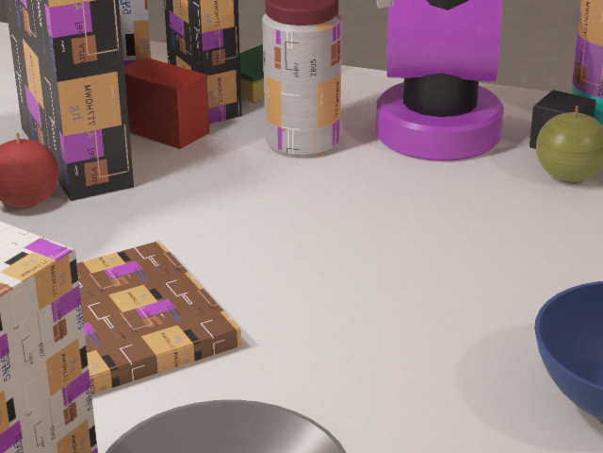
From the camera, how far is the surface at column 271, row 131 (meters)? Use a full sentence.
=> As far as I can tell, the surface at column 271, row 131 is 1.157 meters from the camera.
How far does the jar near column 301, row 75 sit from the surface at column 424, row 214 (meters)? Use a full sentence.
=> The distance separating the surface at column 424, row 214 and the jar near column 301, row 75 is roughly 0.171 meters.
Please tell me the depth of the box near column 167, row 102 as seen from the camera. Give it in meters. Use a full sentence.
=> Looking through the camera, the box near column 167, row 102 is about 1.160 meters away.
Depth estimate for the jar near column 301, row 75, please. Give it in meters. Use a full sentence.
=> The jar near column 301, row 75 is at a depth of 1.114 meters.
Need to know if the surface at column 508, row 17 is further from the camera than the surface at column 93, row 58. (Y/N)
=> Y
